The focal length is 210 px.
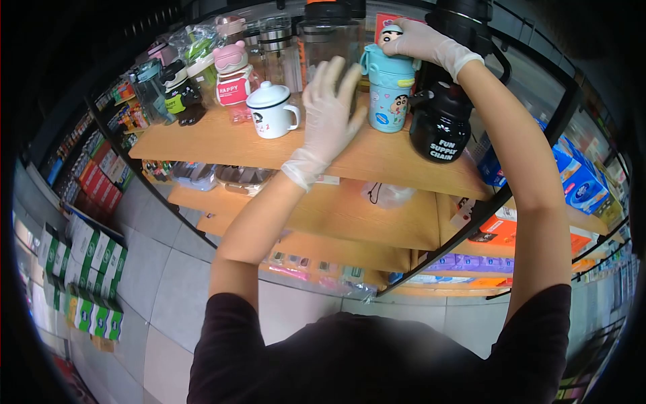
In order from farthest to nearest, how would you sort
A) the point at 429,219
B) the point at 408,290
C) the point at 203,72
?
the point at 408,290 > the point at 429,219 > the point at 203,72

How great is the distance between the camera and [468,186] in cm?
32.5

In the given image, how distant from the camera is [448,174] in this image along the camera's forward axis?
13.20 inches

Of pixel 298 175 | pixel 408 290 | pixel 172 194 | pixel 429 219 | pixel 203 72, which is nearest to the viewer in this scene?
pixel 298 175

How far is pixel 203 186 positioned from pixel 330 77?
22.55 inches

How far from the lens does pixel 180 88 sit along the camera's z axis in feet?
1.171

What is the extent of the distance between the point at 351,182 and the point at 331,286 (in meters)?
0.796

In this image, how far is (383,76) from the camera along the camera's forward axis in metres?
0.292

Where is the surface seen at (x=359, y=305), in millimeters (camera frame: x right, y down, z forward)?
(188, 628, 1195)

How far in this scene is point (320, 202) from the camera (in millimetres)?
655

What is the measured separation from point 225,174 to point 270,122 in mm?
402

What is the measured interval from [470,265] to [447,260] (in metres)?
0.129

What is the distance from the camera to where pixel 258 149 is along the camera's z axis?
1.295 feet

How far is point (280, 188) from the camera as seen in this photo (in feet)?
1.037

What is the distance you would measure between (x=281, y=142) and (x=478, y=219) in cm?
45.4

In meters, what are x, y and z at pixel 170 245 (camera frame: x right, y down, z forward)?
(-1.377, 0.333, 1.382)

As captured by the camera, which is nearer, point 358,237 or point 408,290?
point 358,237

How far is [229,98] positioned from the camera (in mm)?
348

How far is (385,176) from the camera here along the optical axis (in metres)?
0.350

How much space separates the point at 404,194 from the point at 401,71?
34.1 cm

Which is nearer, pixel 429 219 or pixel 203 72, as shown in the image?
pixel 203 72

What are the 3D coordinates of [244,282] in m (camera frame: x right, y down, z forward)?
(-0.122, 0.109, 0.266)

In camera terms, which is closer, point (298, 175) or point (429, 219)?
point (298, 175)
